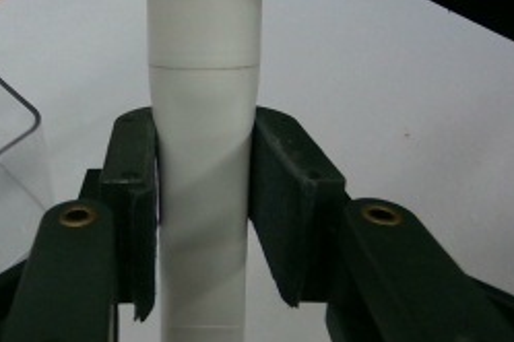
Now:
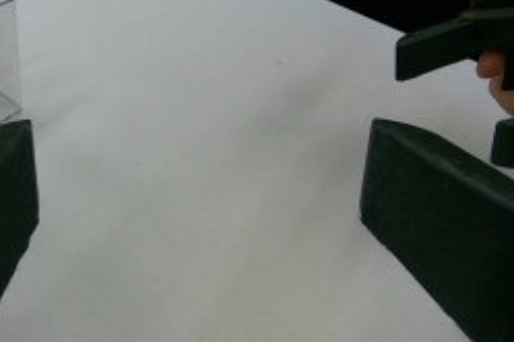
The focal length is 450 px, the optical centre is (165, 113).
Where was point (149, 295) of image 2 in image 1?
out of view
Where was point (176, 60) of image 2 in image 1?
hidden
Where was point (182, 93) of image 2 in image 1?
hidden
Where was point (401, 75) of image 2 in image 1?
moved
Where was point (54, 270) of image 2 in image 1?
out of view
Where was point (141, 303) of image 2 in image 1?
out of view
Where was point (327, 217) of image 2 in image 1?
out of view
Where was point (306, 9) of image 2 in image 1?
[442, 35]
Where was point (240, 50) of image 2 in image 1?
[355, 111]
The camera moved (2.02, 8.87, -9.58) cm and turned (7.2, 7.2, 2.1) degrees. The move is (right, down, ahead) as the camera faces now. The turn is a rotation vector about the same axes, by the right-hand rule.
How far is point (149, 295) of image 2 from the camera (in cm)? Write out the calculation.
Same point in image 1: out of view, so can't triangulate
Depth by eye ≈ 22.4 cm
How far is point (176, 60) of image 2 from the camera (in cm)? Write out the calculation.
Same point in image 1: hidden, so can't triangulate
Depth by eye ≈ 37.4 cm
